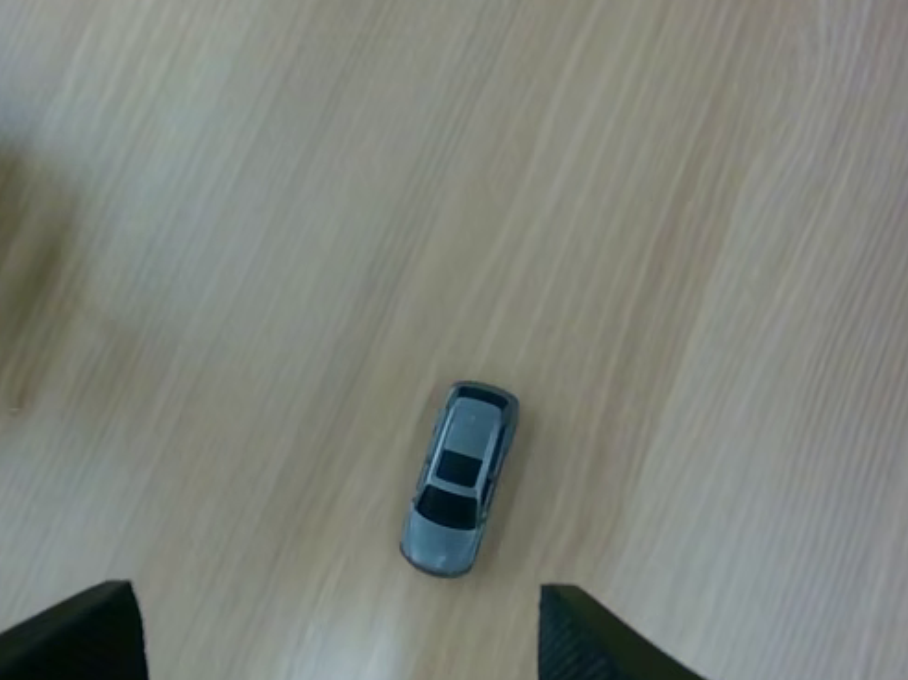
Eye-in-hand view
The car has a width of 1.0 in.
The actual length of the car is close to 2.7 in.
